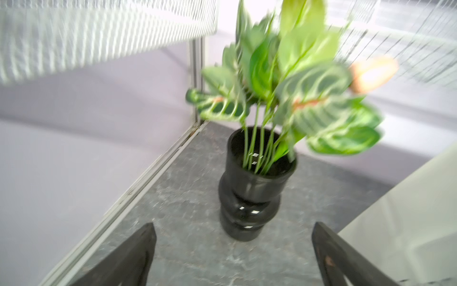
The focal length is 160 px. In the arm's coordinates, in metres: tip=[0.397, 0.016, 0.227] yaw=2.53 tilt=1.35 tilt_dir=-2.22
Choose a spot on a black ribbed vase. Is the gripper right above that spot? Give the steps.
Black ribbed vase: pixel (254, 195)
Spot straight below the gripper: below the picture
Offset right in the picture ≈ 0.043 m
Offset up in the picture ≈ 0.078 m
Picture right, in the arm's axes = (cos(yaw), sin(yaw)) = (cos(2.53), sin(2.53)) = (-0.819, 0.574)
Picture up, in the arm's axes = (-sin(yaw), cos(yaw)) = (-0.574, -0.819)
Move = offset right × picture right + offset up × picture up = 0.043 × (-0.819, 0.574) + 0.078 × (-0.574, -0.819) = (-0.080, -0.039) m
Target = tip + move = (0.397, 0.016) + (-0.080, -0.039) = (0.317, -0.023) m
Distance to move = √((-0.080)² + (-0.039)²) = 0.089 m
Lined up (within 0.02 m)? 0.089 ≥ 0.02, so no
